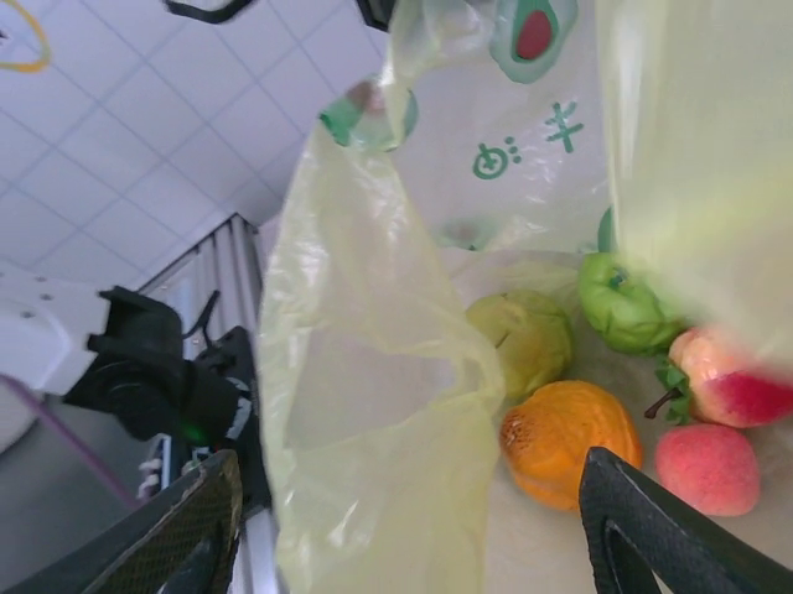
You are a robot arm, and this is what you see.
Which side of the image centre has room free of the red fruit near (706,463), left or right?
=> left
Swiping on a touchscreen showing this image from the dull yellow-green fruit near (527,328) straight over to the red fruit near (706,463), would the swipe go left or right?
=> right
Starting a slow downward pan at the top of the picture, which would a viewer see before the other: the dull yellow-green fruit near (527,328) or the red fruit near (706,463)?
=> the dull yellow-green fruit
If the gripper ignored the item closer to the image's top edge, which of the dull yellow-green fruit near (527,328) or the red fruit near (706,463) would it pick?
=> the red fruit
